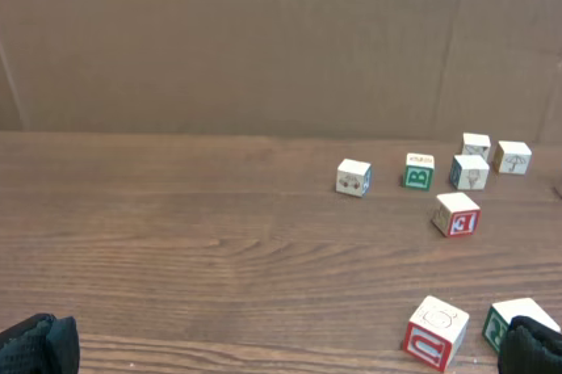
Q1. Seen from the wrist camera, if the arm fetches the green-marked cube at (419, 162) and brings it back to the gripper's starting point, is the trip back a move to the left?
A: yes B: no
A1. A

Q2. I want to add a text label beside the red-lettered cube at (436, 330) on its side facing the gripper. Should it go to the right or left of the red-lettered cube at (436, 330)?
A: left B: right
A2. A

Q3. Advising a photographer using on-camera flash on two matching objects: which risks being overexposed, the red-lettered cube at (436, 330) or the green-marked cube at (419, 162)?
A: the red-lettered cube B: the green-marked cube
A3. A

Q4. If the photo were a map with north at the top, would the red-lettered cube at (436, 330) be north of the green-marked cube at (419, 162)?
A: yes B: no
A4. B

